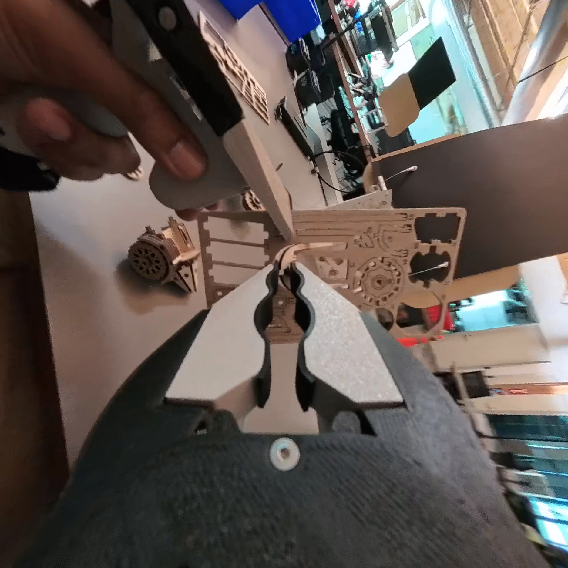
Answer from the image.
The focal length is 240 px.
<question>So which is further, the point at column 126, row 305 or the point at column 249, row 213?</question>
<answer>the point at column 126, row 305</answer>
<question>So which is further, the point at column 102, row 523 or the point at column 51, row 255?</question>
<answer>the point at column 51, row 255</answer>
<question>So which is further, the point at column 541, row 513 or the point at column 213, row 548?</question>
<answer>the point at column 541, row 513</answer>
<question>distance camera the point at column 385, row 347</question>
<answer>79 millimetres</answer>
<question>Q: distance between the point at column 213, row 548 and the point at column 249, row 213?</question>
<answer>138 millimetres</answer>
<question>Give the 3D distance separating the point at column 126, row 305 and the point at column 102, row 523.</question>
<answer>186 millimetres</answer>
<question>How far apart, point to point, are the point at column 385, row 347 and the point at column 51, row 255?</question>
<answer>216 millimetres</answer>
